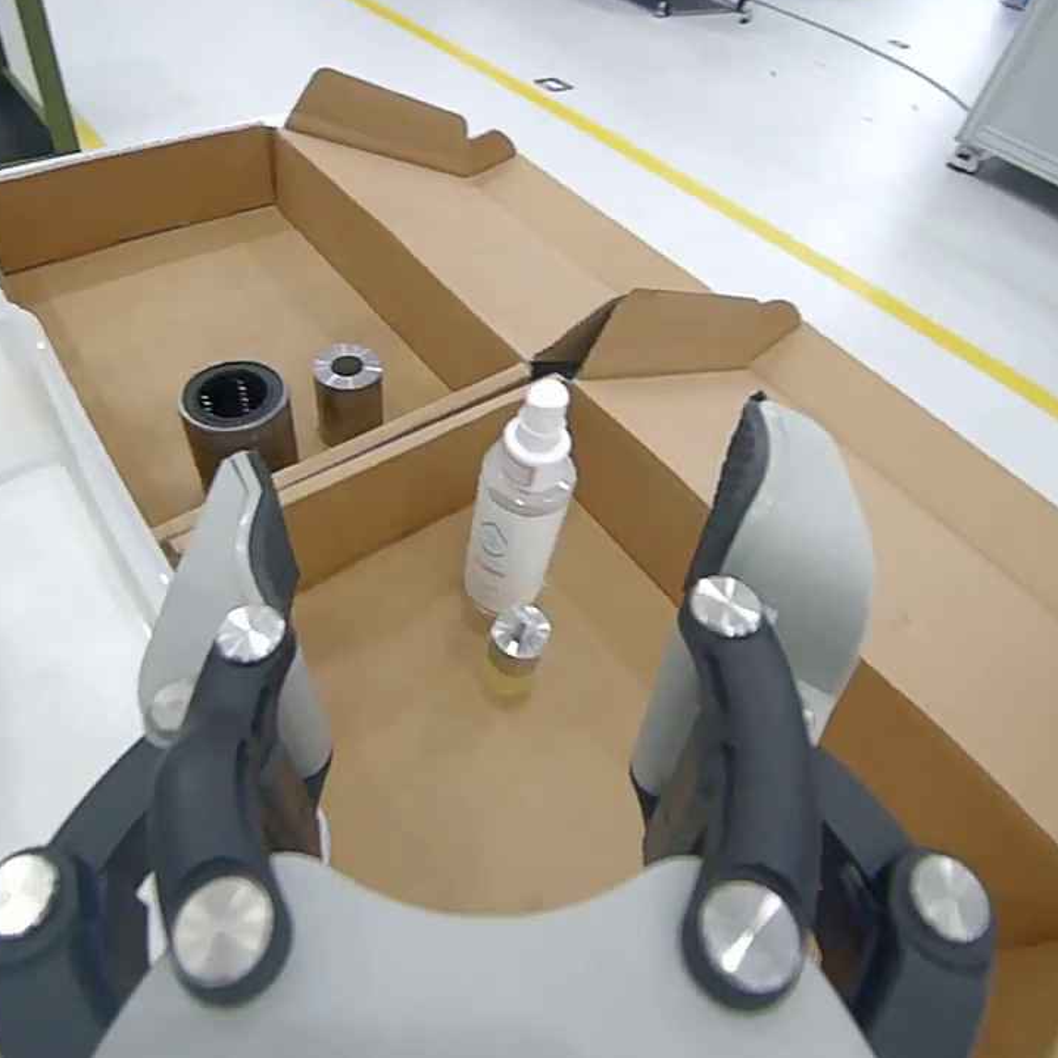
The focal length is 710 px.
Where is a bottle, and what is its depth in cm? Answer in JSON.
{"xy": [526, 480], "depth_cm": 28.4}
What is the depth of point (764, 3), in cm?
388.3
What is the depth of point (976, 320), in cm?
181.8
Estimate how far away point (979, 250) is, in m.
2.106
